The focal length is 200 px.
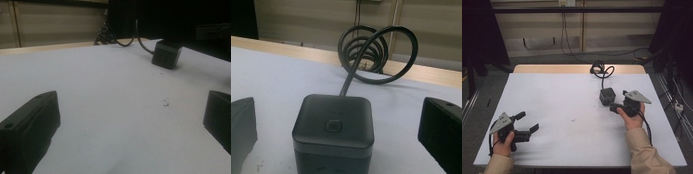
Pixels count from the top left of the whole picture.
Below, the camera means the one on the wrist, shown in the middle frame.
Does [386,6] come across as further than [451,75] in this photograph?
Yes

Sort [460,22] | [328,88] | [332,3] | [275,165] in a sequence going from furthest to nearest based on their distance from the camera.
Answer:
[332,3] → [460,22] → [328,88] → [275,165]

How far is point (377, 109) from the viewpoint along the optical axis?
0.264 meters

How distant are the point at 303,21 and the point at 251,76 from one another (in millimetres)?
1275

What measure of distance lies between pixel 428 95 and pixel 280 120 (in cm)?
20.2

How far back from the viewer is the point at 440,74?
1.284 ft

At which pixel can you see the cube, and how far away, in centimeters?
(334, 140), 14.0 centimeters

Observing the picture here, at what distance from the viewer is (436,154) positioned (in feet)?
0.311

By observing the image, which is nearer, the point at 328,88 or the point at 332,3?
the point at 328,88

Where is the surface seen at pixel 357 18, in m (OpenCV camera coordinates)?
(0.068, -0.454, 1.375)

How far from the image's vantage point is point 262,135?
211mm

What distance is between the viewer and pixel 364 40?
40.6 cm

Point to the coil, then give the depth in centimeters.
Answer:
(375, 53), 38.1 centimeters

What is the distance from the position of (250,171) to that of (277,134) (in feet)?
0.163

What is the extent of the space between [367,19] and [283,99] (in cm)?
121.3

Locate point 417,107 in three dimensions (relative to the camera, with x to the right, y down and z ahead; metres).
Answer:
(0.090, 0.026, 0.272)

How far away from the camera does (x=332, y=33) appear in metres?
1.482

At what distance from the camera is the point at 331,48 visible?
4.933 ft

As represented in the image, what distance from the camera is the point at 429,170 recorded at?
19.3 centimetres
